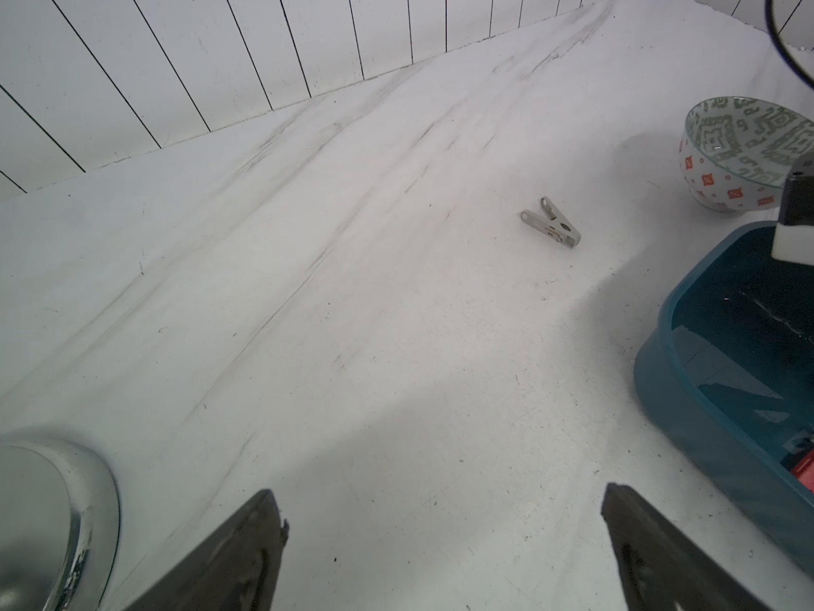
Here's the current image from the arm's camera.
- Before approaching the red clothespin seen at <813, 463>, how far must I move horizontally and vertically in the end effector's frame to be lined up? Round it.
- right 23 cm, down 9 cm
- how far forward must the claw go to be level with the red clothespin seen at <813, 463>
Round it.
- about 8 cm
